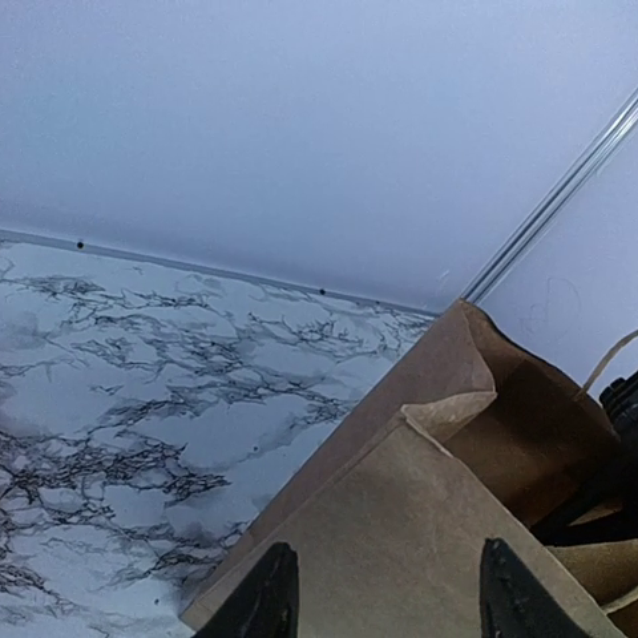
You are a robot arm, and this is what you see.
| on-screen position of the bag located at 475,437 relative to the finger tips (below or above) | Above |
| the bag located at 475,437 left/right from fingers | Right by 5.1 centimetres |
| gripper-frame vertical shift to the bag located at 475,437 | Down by 7.5 centimetres |
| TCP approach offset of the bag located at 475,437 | 13.8 centimetres |
